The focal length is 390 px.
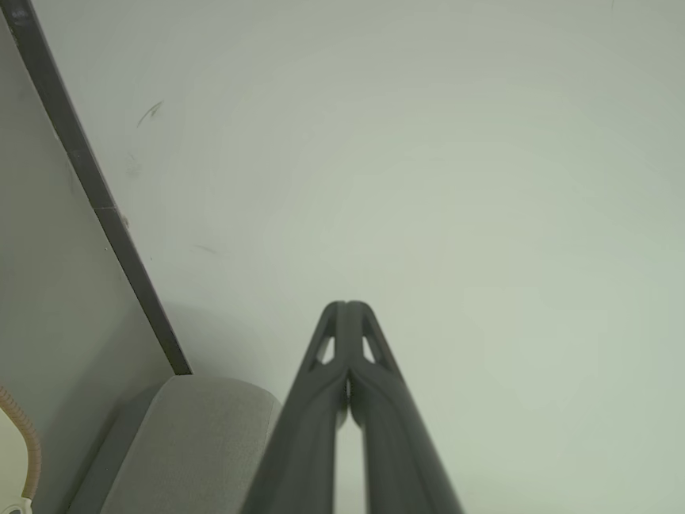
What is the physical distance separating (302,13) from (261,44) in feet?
0.168

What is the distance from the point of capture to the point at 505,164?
0.421m

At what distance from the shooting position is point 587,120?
395 mm

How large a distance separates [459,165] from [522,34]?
0.132 metres

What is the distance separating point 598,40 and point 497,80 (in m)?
0.097

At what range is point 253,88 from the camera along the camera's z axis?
0.426m

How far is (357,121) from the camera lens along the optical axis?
42.5 cm

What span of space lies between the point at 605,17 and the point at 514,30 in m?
0.083

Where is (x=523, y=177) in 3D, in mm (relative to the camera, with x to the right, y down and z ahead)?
(200, -88, 424)

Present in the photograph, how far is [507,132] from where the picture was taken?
1.335 ft

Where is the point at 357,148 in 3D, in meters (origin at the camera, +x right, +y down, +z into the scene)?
(0.017, -0.120, 0.439)

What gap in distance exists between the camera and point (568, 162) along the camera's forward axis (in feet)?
1.351

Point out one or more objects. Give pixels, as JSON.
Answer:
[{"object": "seat", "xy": [186, 459]}]

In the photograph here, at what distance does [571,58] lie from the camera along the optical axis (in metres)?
0.370

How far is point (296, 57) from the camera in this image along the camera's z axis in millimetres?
406
